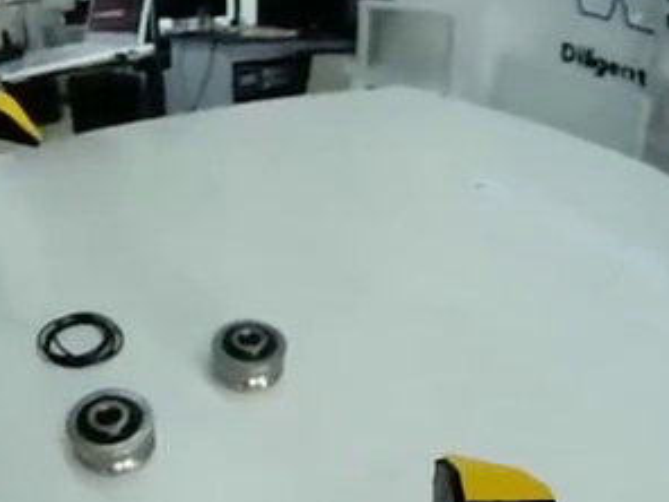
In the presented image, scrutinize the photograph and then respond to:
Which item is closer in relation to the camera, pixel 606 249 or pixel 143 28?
pixel 606 249

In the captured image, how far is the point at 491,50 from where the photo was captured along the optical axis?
7.400ft

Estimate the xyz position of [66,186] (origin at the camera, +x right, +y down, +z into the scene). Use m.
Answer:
(-0.285, -0.069, 0.452)

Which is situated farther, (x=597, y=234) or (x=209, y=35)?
(x=209, y=35)

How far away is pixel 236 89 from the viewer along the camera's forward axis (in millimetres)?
2127

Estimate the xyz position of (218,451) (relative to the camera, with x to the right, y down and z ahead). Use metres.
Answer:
(-0.051, 0.097, 0.210)

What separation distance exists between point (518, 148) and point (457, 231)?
1.441 ft

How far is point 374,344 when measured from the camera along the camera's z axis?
30.0 centimetres

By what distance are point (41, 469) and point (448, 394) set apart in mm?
220

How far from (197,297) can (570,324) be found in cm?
28.8

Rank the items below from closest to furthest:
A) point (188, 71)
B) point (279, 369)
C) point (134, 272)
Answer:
point (279, 369), point (134, 272), point (188, 71)

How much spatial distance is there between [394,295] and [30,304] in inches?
10.20

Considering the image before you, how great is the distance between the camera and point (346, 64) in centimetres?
225.0

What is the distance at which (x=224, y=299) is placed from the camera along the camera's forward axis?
0.318 meters

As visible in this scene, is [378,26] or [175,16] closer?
[378,26]

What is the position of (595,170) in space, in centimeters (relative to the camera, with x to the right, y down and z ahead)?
(49.3, -13.3, 78.1)

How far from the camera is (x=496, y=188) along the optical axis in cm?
59.6

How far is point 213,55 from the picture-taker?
202.8 cm

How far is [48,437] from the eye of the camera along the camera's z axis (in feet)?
0.624

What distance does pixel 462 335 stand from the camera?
1.051ft

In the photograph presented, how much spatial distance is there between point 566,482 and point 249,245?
0.295 metres

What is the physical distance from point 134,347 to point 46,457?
0.093 m

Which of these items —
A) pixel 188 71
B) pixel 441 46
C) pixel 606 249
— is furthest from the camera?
pixel 188 71
